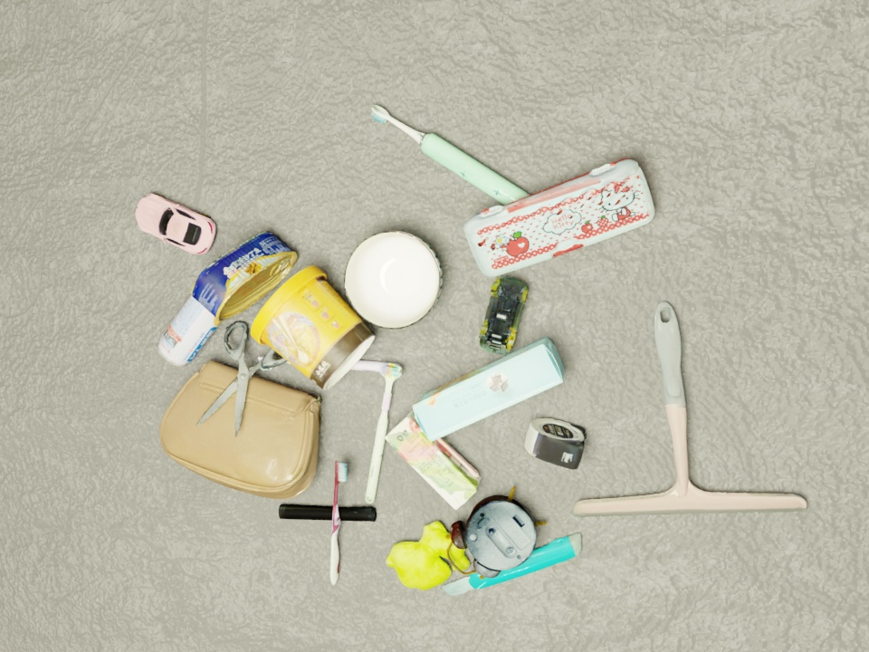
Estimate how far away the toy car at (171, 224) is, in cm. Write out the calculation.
Edges: (136, 206), (214, 241)
Real size: about 11.3 cm
Size in pixels = sqrt((214 - 136)^2 + (241 - 206)^2) = 85 px
Focal length: about 830 px
Distance from the camera = focal length * real size / size in pixels = 830 * 11.3 / 85 = 110.3 cm
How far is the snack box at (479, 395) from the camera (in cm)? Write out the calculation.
Edges: (418, 423), (560, 357)
Real size: about 18.5 cm
Size in pixels = sqrt((560 - 418)^2 + (423 - 357)^2) = 157 px
Distance from the camera = focal length * real size / size in pixels = 830 * 18.5 / 157 = 97.8 cm
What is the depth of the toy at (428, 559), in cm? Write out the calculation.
Edges: (404, 585), (463, 548)
Real size: about 8.8 cm
Size in pixels = sqrt((463 - 404)^2 + (585 - 548)^2) = 70 px
Distance from the camera = focal length * real size / size in pixels = 830 * 8.8 / 70 = 104.3 cm
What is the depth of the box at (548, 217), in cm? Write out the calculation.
Edges: (471, 252), (648, 186)
Real size: about 21.2 cm
Size in pixels = sqrt((648 - 471)^2 + (252 - 186)^2) = 189 px
Distance from the camera = focal length * real size / size in pixels = 830 * 21.2 / 189 = 93.1 cm
